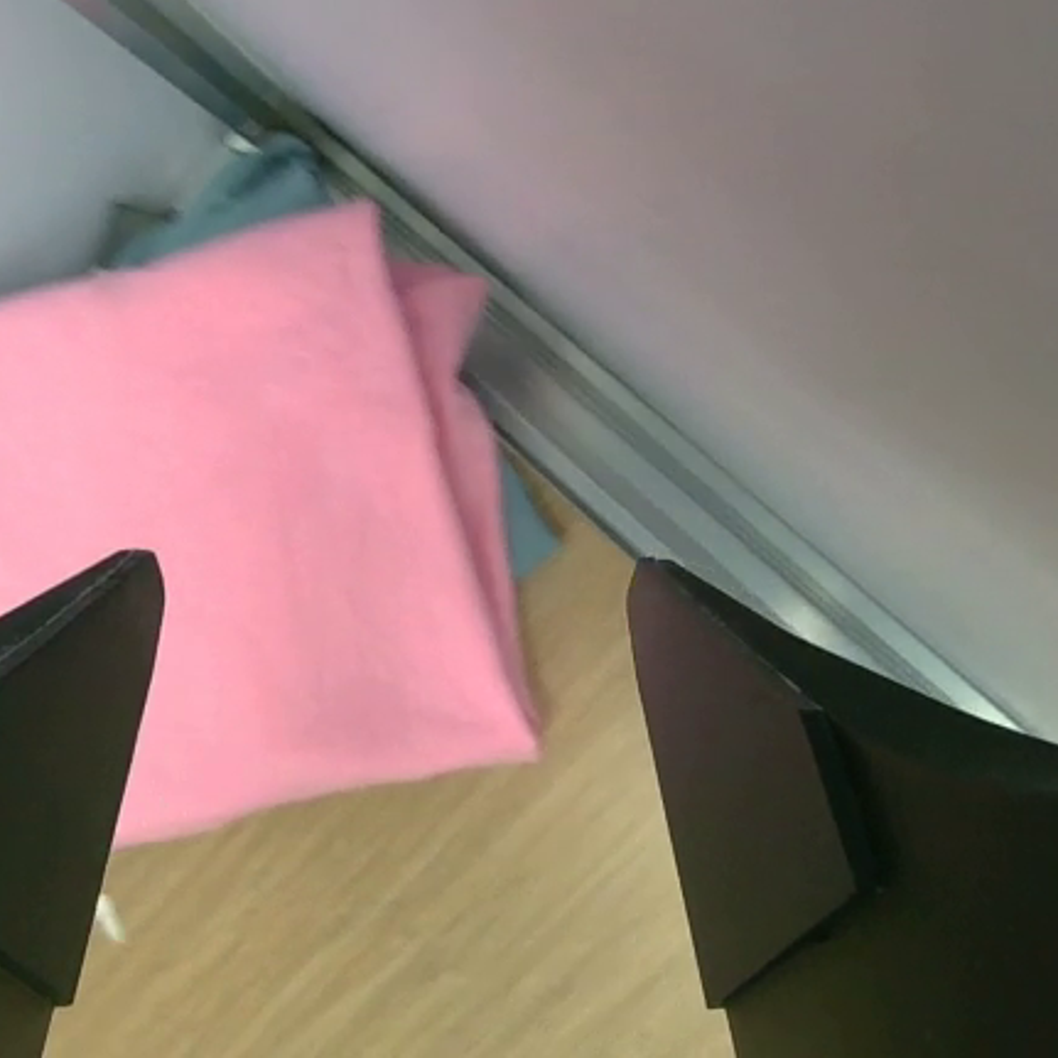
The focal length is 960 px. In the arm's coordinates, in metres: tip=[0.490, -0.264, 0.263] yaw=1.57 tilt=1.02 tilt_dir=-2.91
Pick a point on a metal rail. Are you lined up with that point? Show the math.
Metal rail: pixel (597, 408)
Going straight down, the gripper lands at: (614, 577)
Error right in the picture ≈ -0.006 m
Error up in the picture ≈ 0.069 m
Picture right, in the arm's axes = (cos(yaw), sin(yaw)) = (cos(1.57), sin(1.57)) = (0.001, 1.000)
Picture up, in the arm's axes = (-sin(yaw), cos(yaw)) = (-1.000, 0.001)
Move = error right × picture right + error up × picture up = -0.006 × (0.001, 1.000) + 0.069 × (-1.000, 0.001) = (-0.069, -0.006) m
Goal = tip + move = (0.490, -0.264) + (-0.069, -0.006) = (0.421, -0.270) m
Distance to move = √((-0.069)² + (-0.006)²) = 0.069 m
Lined up (within 0.02 m)? 0.069 ≥ 0.02, so no
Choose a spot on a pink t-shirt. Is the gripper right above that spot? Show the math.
Pink t-shirt: pixel (204, 506)
Going straight down, the gripper lands at: (614, 577)
Error right in the picture ≈ -0.145 m
Error up in the picture ≈ 0.026 m
Picture right, in the arm's axes = (cos(yaw), sin(yaw)) = (cos(1.57), sin(1.57)) = (0.001, 1.000)
Picture up, in the arm's axes = (-sin(yaw), cos(yaw)) = (-1.000, 0.001)
Move = error right × picture right + error up × picture up = -0.145 × (0.001, 1.000) + 0.026 × (-1.000, 0.001) = (-0.026, -0.145) m
Goal = tip + move = (0.490, -0.264) + (-0.026, -0.145) = (0.464, -0.409) m
Distance to move = √((-0.026)² + (-0.145)²) = 0.147 m
Lined up (within 0.02 m)? 0.147 ≥ 0.02, so no
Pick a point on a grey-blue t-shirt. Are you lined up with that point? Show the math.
Grey-blue t-shirt: pixel (258, 187)
Going straight down, the gripper lands at: (614, 577)
Error right in the picture ≈ -0.137 m
Error up in the picture ≈ 0.160 m
Picture right, in the arm's axes = (cos(yaw), sin(yaw)) = (cos(1.57), sin(1.57)) = (0.001, 1.000)
Picture up, in the arm's axes = (-sin(yaw), cos(yaw)) = (-1.000, 0.001)
Move = error right × picture right + error up × picture up = -0.137 × (0.001, 1.000) + 0.160 × (-1.000, 0.001) = (-0.160, -0.137) m
Goal = tip + move = (0.490, -0.264) + (-0.160, -0.137) = (0.330, -0.401) m
Distance to move = √((-0.160)² + (-0.137)²) = 0.211 m
Lined up (within 0.02 m)? 0.211 ≥ 0.02, so no
